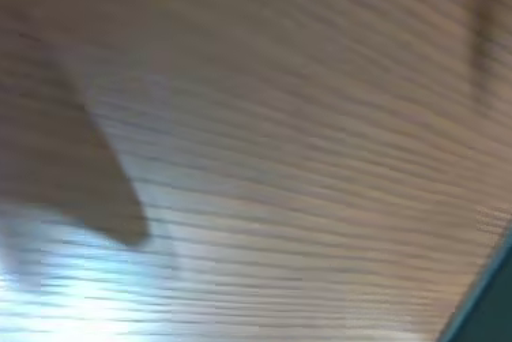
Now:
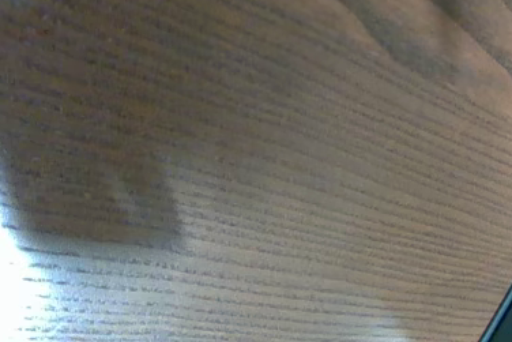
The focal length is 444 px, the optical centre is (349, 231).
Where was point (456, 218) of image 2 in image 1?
[440, 125]
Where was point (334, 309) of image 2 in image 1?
[267, 244]
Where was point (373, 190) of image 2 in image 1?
[314, 68]
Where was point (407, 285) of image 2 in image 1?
[371, 215]
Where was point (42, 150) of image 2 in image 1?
out of view
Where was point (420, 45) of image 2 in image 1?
out of view
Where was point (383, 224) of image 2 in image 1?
[332, 124]
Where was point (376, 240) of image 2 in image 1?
[323, 148]
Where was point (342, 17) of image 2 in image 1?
out of view
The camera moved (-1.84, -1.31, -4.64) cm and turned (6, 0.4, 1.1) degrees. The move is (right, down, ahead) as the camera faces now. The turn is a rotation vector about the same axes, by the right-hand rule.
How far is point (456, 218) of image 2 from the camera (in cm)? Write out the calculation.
Same point in image 1: (440, 125)
Lens distortion: small
Without the rotation = (440, 125) rotated by (-6, -0.4, -1.1) degrees = (433, 172)
Disparity in y = 172 - 218 = -46 px
Pixels from centre = 172 - 231 = -59 px
Depth = (focal length × move down - pixels from centre × move ahead) / disparity = (444 × (-1.31) - (-59) × (-4.64)) / (-46) = (-581.64 - 273.76) / (-46) = -855.4 / (-46) = 18.6 cm
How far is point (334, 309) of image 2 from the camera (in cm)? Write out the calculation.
Same point in image 1: (267, 244)
Lens distortion: small
Without the rotation = (267, 244) rotated by (-6, -0.4, -1.1) degrees = (264, 293)
Disparity in x = 264 - 334 = -70 px
Pixels from centre = 264 - 349 = -85 px
Depth = (focal length × move right - pixels from centre × move ahead) / disparity = (444 × (-1.84) - (-85) × (-4.64)) / (-70) = (-816.96 - 394.4) / (-70) = -1211.36 / (-70) = 17.3 cm
